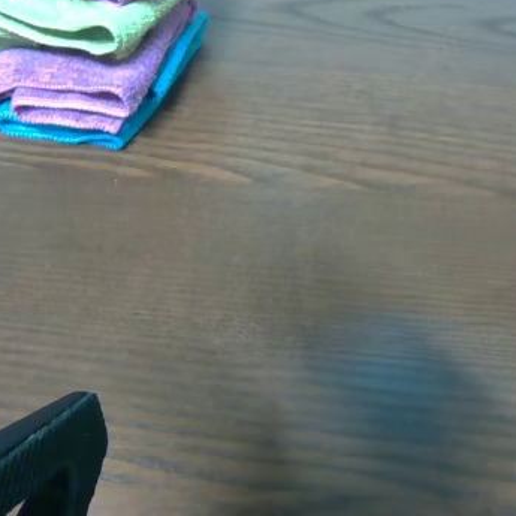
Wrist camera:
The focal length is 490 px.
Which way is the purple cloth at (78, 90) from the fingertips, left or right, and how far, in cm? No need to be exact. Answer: 15 centimeters left
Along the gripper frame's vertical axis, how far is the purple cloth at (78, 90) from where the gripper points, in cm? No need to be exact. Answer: 3 centimeters up
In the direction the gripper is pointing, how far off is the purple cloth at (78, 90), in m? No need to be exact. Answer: 0.24 meters
